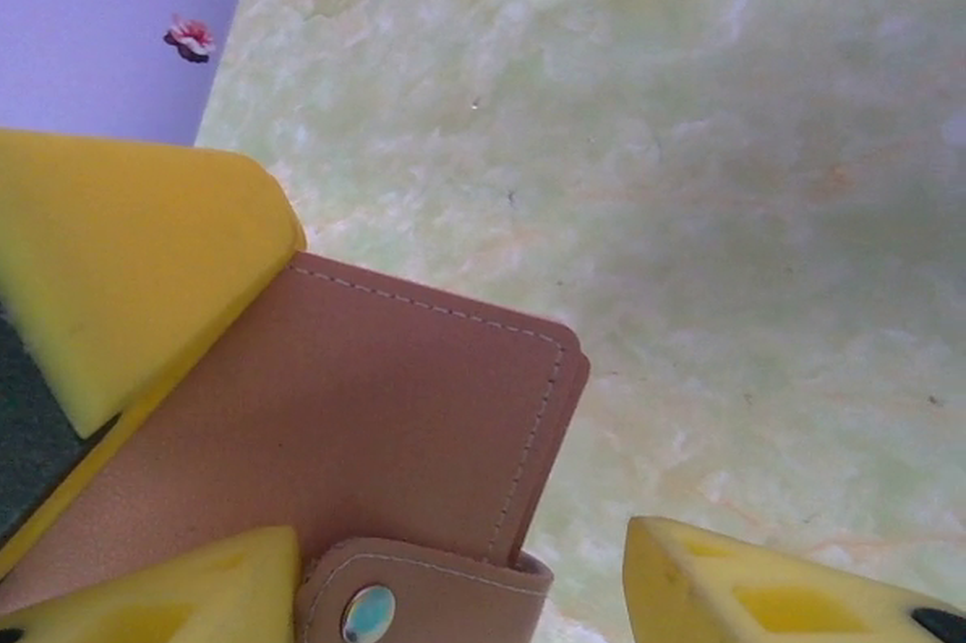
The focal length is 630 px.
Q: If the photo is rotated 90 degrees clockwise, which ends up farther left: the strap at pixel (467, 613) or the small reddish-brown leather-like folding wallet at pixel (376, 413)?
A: The strap.
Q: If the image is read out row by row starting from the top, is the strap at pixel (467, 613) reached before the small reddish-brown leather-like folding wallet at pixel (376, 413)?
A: No.
